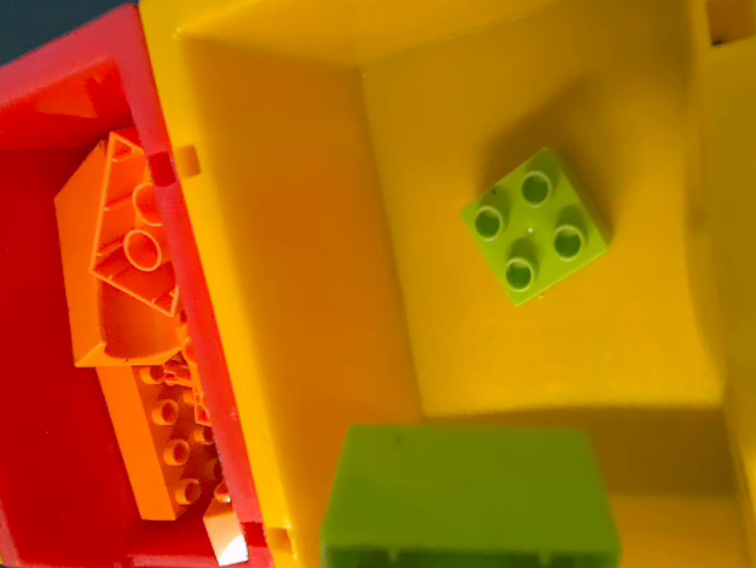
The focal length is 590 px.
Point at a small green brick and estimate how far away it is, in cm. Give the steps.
Position in the image: (532, 225)
Edges: (483, 257), (584, 195)
Apparent size = √((584 − 483)² + (257 − 195)²) = 119 px
True size ≈ 3.1 cm
Distance from the camera = focal length × true size ÷ apparent size = 590 × 3.1 ÷ 119 = 15.4 cm
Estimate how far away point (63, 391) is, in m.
0.211
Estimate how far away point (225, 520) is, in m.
0.193
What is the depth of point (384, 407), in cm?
18.3
